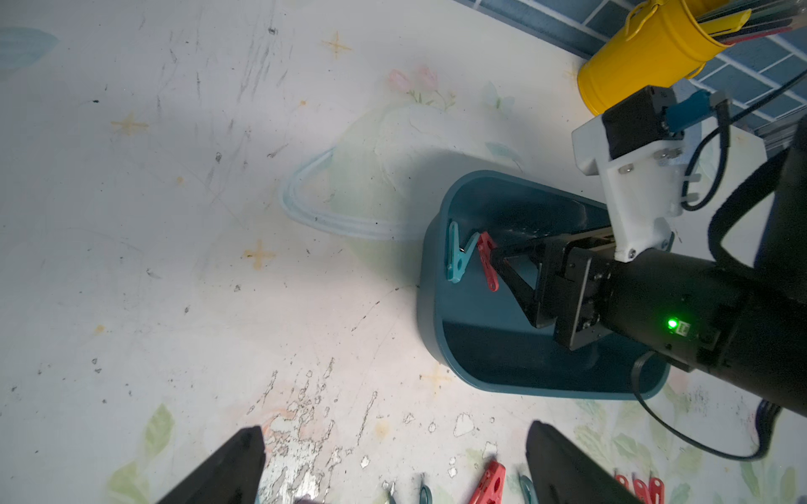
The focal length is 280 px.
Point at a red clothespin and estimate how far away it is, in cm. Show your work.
Pixel: (486, 244)
Edge pixels: (483, 232), (498, 287)
Size in pixels = sqrt((498 - 483)^2 + (287 - 232)^2) = 57 px
Actual size: about 5.4 cm
Distance = focal length * actual size / size in pixels = 280 * 5.4 / 57 = 26.5 cm
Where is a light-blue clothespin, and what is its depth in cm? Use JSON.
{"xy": [458, 256], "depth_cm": 26.1}
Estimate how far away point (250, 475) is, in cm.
8.3
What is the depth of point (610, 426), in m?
0.311
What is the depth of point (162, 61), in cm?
23.7
